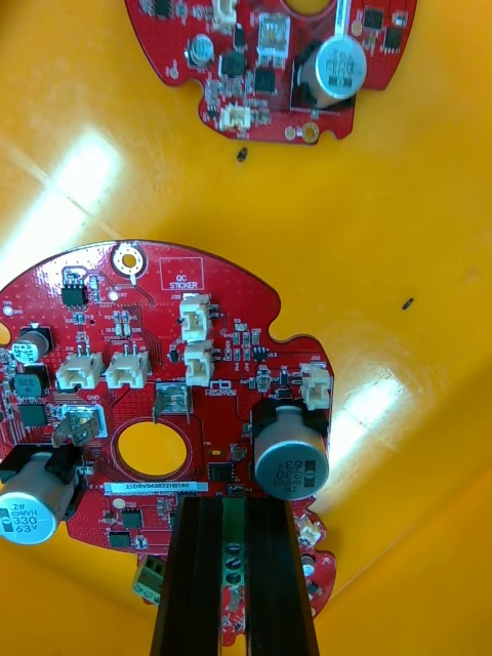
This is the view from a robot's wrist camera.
How far from the camera would you say the point at [323, 607] is (meters)? Tell me briefly. About 0.190 meters.
Which is the more distant of the point at [388, 262] and the point at [34, 384]? Answer in a sentence. The point at [388, 262] is the farther one.
Is the point at [457, 84] nearer to the camera than the round red circuit boards located at [154, 378], or the other way round? Tell me briefly. Should be the round red circuit boards located at [154, 378].
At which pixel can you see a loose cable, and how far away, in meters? This image doesn't seem to have a loose cable in it.
